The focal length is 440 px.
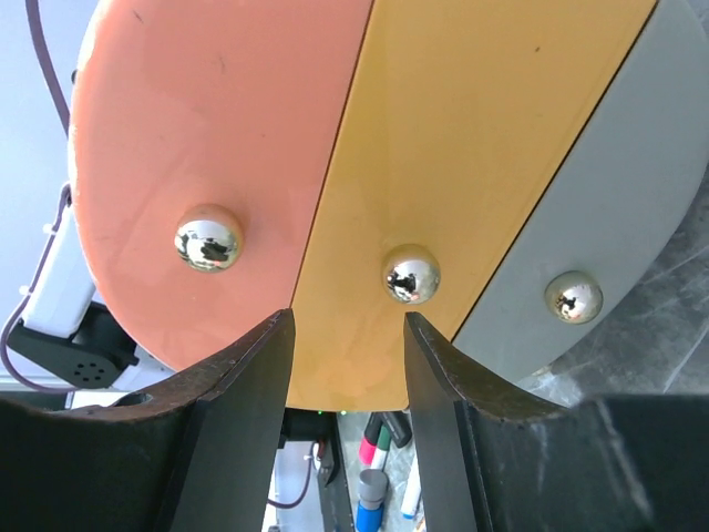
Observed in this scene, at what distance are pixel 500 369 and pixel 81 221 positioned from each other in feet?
0.653

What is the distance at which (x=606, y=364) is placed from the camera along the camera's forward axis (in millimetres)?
238

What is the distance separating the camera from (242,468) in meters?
0.090

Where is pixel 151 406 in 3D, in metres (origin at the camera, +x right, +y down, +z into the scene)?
(-0.033, 0.022, 0.068)

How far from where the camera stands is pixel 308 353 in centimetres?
19.8

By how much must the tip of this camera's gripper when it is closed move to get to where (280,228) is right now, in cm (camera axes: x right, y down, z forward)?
(-2.4, -3.1, 0.7)

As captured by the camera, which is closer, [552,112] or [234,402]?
[234,402]

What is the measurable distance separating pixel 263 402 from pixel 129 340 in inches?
21.68

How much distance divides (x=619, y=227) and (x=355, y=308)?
11.4 cm

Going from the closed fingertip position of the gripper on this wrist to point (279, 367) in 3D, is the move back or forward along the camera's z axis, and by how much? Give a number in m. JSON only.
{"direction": "back", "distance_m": 0.024}

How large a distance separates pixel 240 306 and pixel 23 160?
0.722 m

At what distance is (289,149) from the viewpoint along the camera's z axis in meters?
0.139

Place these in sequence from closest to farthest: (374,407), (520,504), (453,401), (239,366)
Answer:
(520,504) → (453,401) → (239,366) → (374,407)

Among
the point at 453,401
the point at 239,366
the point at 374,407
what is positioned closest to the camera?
the point at 453,401

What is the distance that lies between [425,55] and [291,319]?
0.300 ft

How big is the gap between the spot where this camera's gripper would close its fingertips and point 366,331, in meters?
0.046

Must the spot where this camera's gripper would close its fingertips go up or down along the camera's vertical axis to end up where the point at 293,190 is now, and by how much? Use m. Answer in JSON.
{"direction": "up", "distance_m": 0.043}

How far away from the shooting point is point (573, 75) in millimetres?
135

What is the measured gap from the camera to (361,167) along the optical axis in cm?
14.5

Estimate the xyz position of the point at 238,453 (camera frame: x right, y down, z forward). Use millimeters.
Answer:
(-25, 38, 87)

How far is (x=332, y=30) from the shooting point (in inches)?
4.71

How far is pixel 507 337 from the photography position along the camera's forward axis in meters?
0.212

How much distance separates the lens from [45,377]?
22.18 inches

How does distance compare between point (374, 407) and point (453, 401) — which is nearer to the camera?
point (453, 401)

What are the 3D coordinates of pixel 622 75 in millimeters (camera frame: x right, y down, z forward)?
(83, -60, 139)
